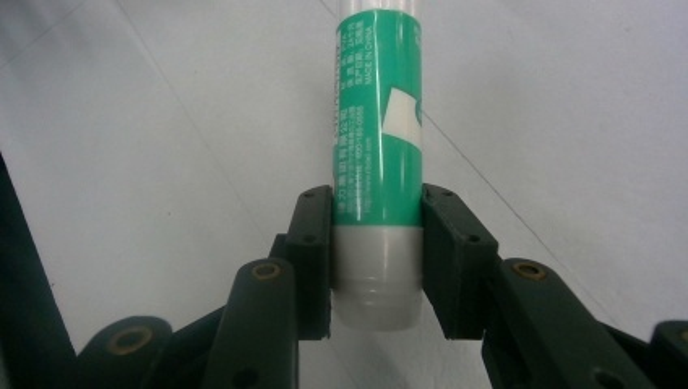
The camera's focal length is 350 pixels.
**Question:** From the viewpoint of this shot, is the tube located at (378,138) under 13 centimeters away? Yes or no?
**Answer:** Yes.

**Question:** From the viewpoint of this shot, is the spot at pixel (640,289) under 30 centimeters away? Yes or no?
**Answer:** Yes.

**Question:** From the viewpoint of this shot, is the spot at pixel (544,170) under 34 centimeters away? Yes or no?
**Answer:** Yes.

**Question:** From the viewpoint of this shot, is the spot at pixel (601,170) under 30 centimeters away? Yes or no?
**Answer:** Yes.

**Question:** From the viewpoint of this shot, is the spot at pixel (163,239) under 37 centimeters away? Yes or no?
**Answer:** Yes.

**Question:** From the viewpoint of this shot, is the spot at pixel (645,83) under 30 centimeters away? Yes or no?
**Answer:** Yes.

